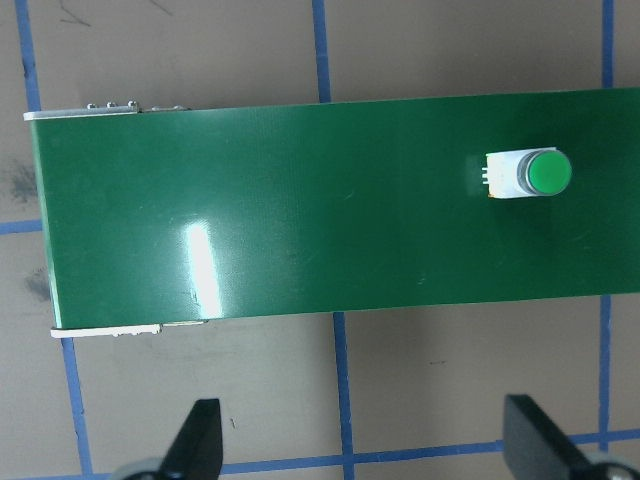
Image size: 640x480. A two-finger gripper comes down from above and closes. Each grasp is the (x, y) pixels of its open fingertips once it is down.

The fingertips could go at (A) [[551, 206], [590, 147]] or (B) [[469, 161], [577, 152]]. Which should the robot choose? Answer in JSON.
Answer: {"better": "B", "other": "slips"}

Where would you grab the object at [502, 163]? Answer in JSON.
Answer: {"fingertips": [[502, 202], [538, 141]]}

